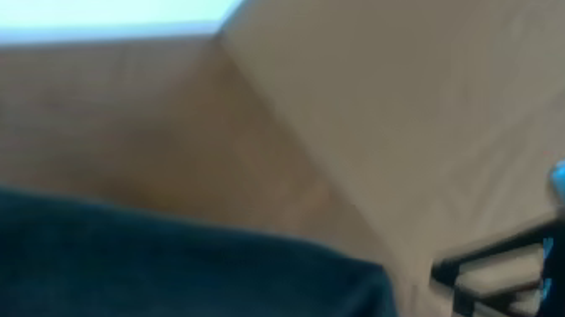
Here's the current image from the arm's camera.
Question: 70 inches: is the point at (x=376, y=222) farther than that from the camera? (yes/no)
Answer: no

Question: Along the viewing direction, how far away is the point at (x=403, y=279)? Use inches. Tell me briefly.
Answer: Roughly 34.6 inches from the viewpoint.

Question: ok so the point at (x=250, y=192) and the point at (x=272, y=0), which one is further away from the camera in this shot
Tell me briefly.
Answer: The point at (x=272, y=0).

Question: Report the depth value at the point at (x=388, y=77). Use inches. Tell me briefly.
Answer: The point at (x=388, y=77) sits about 32.3 inches away.

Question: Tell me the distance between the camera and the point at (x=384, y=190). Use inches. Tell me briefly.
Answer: The point at (x=384, y=190) sits about 34.2 inches away.

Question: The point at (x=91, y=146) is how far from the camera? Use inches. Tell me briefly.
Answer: Close to 23.4 inches.

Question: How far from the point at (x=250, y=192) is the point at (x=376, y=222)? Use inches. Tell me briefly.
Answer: They're about 9.9 inches apart.

